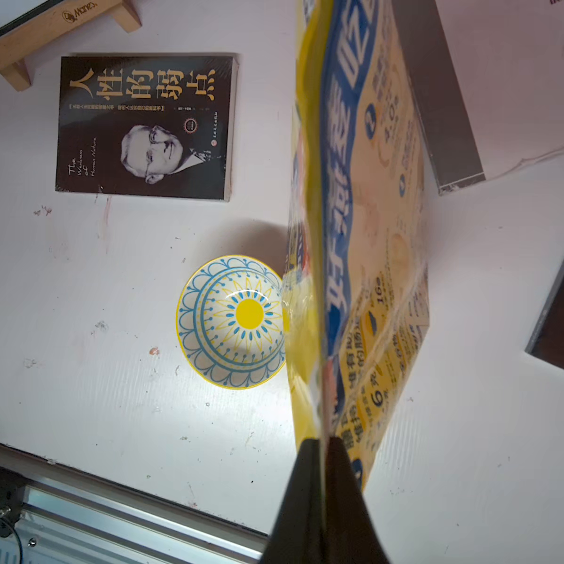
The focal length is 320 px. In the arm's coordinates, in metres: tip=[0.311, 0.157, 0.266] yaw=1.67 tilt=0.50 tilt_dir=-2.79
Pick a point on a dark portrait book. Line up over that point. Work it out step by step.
Dark portrait book: pixel (146, 108)
Going straight down, the gripper lands at: (352, 330)
Gap right in the image ~ -0.229 m
Gap up in the image ~ 0.230 m
Image right, in the arm's axes = (cos(yaw), sin(yaw)) = (cos(1.67), sin(1.67)) = (-0.099, 0.995)
Image up, in the arm's axes = (-sin(yaw), cos(yaw)) = (-0.995, -0.099)
Move = gap right * image right + gap up * image up = -0.229 * (-0.099, 0.995) + 0.230 * (-0.995, -0.099) = (-0.206, -0.251) m
Goal = tip + move = (0.311, 0.157) + (-0.206, -0.251) = (0.105, -0.094) m
Length of the move = sqrt((-0.206)**2 + (-0.251)**2) = 0.325 m
Lined up already (within 0.02 m)? 0.325 >= 0.02, so no
